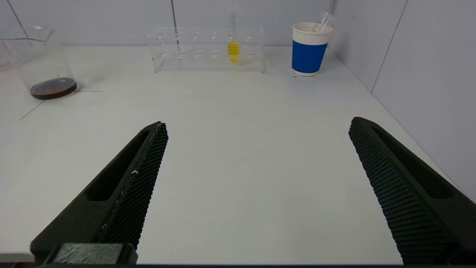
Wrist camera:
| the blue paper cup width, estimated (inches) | 2.5 |
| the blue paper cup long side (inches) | 4.3 |
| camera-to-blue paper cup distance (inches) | 18.0 |
